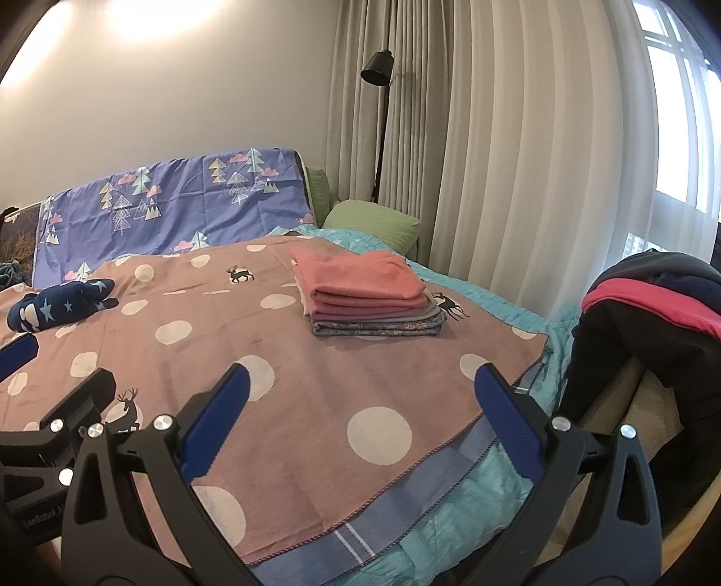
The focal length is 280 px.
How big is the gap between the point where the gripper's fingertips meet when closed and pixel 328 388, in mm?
198

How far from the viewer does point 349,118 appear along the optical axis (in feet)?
4.479

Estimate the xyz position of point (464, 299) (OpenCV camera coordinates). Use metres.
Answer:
(0.222, 0.030, 0.569)

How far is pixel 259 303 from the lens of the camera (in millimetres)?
474

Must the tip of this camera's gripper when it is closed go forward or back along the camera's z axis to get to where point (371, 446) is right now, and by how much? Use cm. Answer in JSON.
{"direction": "forward", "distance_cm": 11.1}

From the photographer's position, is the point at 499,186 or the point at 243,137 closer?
the point at 499,186

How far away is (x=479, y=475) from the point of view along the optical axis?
0.701 feet

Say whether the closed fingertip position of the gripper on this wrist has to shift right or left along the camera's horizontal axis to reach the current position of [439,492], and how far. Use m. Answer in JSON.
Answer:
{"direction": "right", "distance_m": 0.072}

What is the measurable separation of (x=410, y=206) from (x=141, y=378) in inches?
43.67

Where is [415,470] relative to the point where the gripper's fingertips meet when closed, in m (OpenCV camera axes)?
(0.050, 0.140, 0.087)

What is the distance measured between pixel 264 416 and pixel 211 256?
27.14 inches

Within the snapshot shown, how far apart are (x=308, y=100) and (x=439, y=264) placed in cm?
126.0

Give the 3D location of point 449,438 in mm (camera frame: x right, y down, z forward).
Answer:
(94, 164, 251)

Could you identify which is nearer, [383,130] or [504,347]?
[504,347]

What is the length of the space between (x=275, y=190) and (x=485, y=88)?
3.417 ft

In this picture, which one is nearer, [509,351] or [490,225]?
[509,351]

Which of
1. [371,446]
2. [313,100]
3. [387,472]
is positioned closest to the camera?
[387,472]

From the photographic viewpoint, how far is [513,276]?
85.4cm

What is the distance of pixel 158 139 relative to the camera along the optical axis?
980 mm

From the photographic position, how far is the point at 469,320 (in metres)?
0.487

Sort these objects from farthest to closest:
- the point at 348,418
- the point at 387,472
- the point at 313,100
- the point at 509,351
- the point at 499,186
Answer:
the point at 313,100 > the point at 499,186 > the point at 509,351 > the point at 348,418 > the point at 387,472

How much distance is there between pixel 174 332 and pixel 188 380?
12.3cm

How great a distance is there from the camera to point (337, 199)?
5.250ft

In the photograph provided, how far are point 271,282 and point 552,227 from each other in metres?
0.849

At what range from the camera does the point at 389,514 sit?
181 mm

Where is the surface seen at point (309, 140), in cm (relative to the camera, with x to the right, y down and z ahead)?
(-32.0, -88.4, 151.8)

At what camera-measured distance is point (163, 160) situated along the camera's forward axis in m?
1.034
